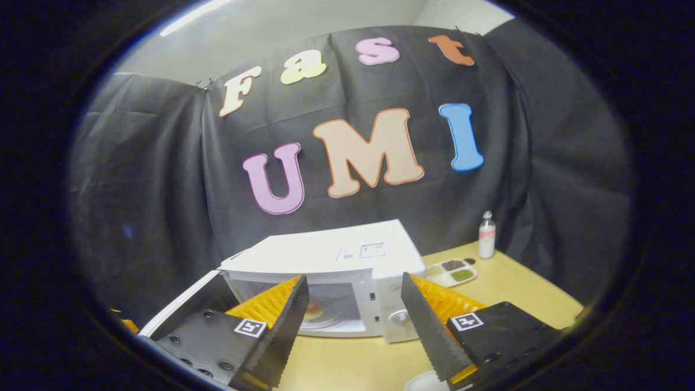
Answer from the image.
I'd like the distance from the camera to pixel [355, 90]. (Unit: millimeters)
Roughly 660 mm from the viewpoint.

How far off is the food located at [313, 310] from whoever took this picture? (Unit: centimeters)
That's 37.7 cm.

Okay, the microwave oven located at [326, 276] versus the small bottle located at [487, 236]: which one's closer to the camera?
Pretty sure it's the microwave oven.

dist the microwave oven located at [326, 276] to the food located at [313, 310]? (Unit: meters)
Around 0.196 m, point to point.

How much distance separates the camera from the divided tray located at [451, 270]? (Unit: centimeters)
Roughly 51.5 cm.

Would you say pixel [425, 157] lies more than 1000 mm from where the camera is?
Nope

